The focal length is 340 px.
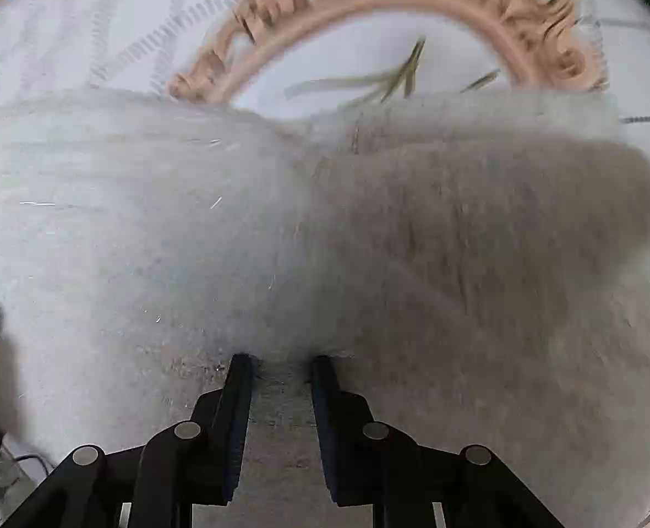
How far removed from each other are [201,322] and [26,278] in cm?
11.7

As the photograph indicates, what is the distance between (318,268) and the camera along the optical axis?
0.11m

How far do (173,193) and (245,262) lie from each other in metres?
0.04

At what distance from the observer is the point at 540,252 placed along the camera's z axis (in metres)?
0.10

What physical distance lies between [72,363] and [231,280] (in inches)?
4.04

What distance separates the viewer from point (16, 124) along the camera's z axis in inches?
4.73

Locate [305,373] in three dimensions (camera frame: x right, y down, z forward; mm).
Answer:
(-6, 38, 112)

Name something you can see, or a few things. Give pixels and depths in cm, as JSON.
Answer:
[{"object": "sweater", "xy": [118, 212], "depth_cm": 12.1}]

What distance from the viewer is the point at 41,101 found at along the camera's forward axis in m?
0.12

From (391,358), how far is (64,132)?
0.18 metres

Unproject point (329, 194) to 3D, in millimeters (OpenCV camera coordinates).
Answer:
(2, -23, 109)

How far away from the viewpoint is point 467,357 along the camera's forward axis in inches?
4.06

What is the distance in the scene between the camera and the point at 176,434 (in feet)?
0.22

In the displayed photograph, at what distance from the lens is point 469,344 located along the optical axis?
0.338ft

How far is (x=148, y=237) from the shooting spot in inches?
4.68
